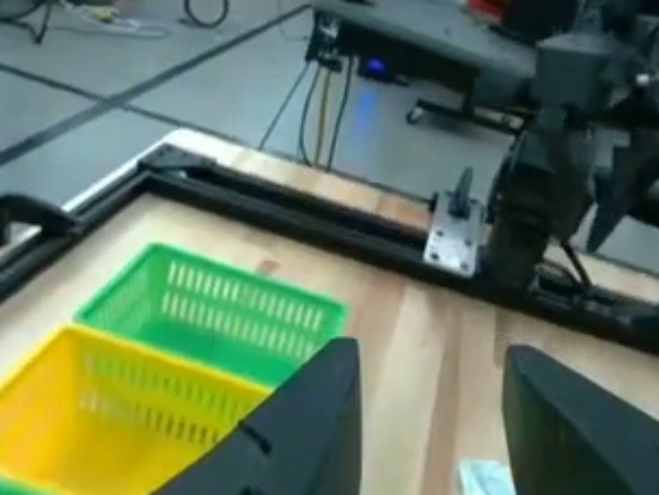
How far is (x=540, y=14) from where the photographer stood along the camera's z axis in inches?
43.32

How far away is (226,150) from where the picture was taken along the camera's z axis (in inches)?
32.11

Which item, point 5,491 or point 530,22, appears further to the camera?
point 530,22

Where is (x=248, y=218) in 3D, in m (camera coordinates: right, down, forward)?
(-0.077, -0.028, 0.689)

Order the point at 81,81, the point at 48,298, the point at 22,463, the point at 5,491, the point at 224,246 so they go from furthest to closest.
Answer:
the point at 81,81
the point at 224,246
the point at 48,298
the point at 22,463
the point at 5,491

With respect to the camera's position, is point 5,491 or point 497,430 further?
point 497,430

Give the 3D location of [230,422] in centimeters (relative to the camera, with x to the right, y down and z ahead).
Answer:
(-5.7, 10.3, 41.9)

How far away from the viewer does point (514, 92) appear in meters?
0.470

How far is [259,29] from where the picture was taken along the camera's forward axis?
4.491m

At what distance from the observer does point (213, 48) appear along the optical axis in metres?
4.050

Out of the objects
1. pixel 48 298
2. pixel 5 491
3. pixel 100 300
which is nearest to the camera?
pixel 5 491

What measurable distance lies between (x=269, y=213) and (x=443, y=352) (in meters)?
0.222

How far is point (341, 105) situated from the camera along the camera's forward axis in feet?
4.444

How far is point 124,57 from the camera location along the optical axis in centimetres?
359.6

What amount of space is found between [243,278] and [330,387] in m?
0.432

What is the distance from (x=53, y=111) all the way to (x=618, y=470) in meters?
3.051

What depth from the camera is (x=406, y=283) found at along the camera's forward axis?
0.661 metres

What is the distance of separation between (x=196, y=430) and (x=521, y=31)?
922 millimetres

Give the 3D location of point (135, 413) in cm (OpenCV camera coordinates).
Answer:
(-11.6, 10.0, 43.0)

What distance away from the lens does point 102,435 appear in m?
0.423

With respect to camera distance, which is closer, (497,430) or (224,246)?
(497,430)

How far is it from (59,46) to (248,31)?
126.3 centimetres

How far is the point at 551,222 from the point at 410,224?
0.163m
